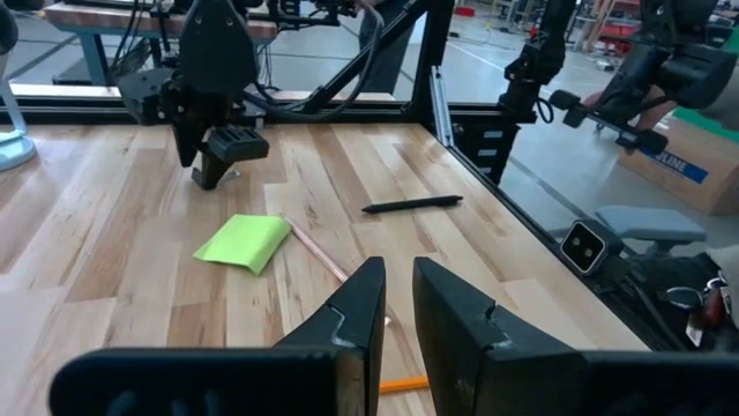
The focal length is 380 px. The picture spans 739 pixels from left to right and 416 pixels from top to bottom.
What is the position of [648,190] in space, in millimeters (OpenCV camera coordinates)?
(2011, -151, 2691)

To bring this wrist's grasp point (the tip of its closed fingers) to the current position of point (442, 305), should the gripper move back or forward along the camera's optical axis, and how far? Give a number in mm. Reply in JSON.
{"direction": "back", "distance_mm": 32}

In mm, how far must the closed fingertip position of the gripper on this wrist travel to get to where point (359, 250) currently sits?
298

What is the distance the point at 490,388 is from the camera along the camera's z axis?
0.188 ft

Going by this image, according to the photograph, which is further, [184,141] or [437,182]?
[437,182]

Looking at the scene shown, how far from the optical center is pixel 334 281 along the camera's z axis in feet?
1.19

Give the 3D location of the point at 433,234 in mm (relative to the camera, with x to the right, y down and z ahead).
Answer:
(73, 27, 445)

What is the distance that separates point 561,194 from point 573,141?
1.12 m

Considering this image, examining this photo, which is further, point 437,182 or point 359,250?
point 437,182

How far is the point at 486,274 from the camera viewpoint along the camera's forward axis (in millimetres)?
397

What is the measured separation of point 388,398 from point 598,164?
10.771ft

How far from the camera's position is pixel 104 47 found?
4.798 feet

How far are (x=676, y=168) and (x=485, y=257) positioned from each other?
9.798 ft

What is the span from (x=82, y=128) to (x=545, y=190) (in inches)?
99.11

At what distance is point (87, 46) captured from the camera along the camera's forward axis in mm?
1365

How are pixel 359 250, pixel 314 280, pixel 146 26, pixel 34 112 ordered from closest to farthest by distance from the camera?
1. pixel 314 280
2. pixel 359 250
3. pixel 34 112
4. pixel 146 26

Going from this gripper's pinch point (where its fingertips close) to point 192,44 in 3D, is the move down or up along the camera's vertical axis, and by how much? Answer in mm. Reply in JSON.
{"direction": "up", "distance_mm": 176}

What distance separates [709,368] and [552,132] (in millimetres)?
3874

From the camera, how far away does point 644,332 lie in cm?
35.2

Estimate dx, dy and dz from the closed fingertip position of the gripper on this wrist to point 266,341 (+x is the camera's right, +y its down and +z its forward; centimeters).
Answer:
(-9.5, 8.6, 19.0)

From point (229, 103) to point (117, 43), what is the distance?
150.1 cm

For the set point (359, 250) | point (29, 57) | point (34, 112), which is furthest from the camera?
point (29, 57)

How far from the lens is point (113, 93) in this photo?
651 millimetres

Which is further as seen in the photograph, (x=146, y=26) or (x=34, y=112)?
(x=146, y=26)

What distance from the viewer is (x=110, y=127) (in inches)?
22.64

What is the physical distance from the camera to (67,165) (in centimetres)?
47.2

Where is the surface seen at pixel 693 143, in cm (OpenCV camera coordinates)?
(216.9, -45.1, 249.3)
